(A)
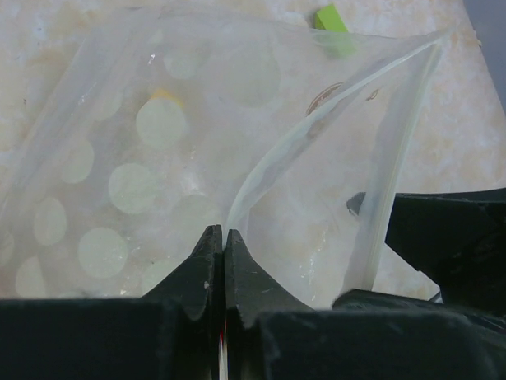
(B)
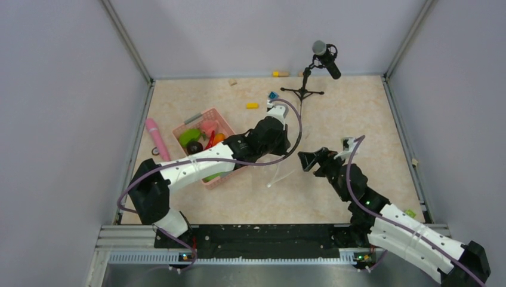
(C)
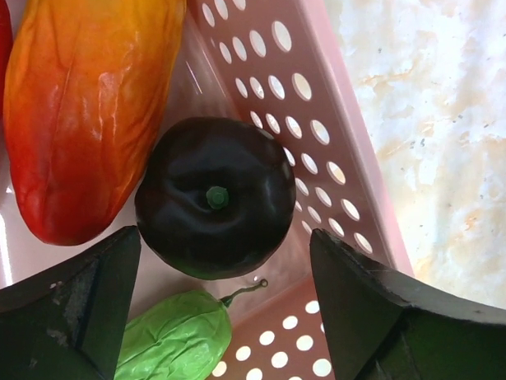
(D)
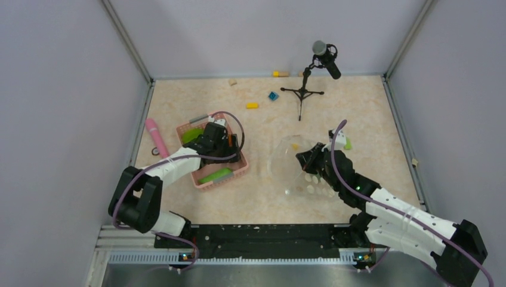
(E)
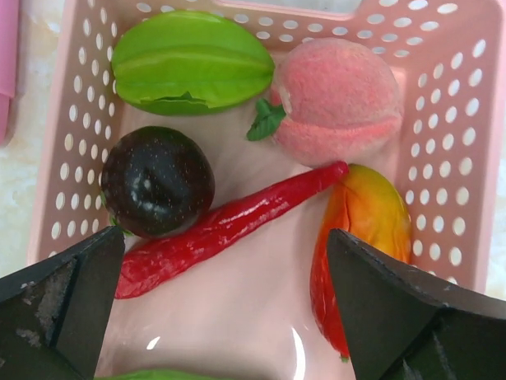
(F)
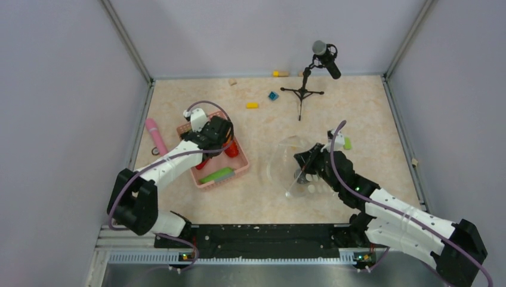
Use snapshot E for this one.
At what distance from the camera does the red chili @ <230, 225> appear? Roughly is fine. 0.22m
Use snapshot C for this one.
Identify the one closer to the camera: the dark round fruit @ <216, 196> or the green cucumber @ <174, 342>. The dark round fruit
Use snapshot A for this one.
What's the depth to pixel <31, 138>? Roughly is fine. 0.26m
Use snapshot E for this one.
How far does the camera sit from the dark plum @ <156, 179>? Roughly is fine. 0.18m
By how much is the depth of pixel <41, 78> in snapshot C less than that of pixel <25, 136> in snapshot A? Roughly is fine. 0.17m
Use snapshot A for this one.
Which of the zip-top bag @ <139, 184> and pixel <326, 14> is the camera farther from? Pixel <326, 14>
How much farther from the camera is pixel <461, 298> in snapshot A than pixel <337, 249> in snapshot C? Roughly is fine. 0.09m
